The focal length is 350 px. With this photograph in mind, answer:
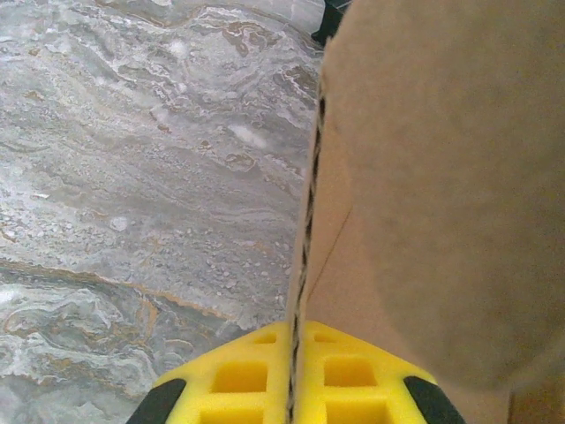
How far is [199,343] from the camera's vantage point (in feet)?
0.66

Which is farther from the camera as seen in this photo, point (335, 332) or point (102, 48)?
point (102, 48)

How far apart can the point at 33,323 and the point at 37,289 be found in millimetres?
20

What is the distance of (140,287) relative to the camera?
0.684 feet

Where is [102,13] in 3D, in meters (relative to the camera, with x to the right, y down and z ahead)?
(-0.166, -0.179, 0.308)

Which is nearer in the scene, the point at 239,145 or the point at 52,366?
the point at 52,366

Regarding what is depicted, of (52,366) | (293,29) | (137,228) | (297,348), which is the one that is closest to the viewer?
(297,348)

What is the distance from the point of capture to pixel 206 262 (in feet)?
0.73

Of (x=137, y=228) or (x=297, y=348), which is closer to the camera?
(x=297, y=348)

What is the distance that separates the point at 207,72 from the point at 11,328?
22.9 cm

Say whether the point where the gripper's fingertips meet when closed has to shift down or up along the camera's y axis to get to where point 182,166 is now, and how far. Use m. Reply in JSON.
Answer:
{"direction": "up", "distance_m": 0.068}

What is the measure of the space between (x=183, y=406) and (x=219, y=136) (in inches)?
9.22

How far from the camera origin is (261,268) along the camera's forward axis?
0.23 meters

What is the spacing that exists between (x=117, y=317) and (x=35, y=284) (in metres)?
0.05

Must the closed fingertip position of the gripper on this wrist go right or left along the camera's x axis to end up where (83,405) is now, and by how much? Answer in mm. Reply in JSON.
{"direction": "left", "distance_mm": 107}

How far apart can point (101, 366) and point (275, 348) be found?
0.520 ft

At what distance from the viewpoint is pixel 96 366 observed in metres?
0.19

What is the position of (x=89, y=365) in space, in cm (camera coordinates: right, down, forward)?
(-10.7, 8.3, 18.6)

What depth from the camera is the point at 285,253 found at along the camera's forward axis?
0.23 m

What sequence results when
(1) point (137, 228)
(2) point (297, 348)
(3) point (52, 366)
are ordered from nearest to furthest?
1. (2) point (297, 348)
2. (3) point (52, 366)
3. (1) point (137, 228)

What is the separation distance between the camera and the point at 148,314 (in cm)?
20.2

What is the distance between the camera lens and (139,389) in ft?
0.61

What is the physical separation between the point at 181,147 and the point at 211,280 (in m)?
0.10

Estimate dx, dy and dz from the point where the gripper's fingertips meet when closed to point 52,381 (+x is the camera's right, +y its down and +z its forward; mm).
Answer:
(-124, 53, 87)

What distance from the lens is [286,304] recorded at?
21.9 cm

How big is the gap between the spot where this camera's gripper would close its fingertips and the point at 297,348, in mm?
21

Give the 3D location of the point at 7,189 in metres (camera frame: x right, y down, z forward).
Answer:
(-0.181, -0.015, 0.222)
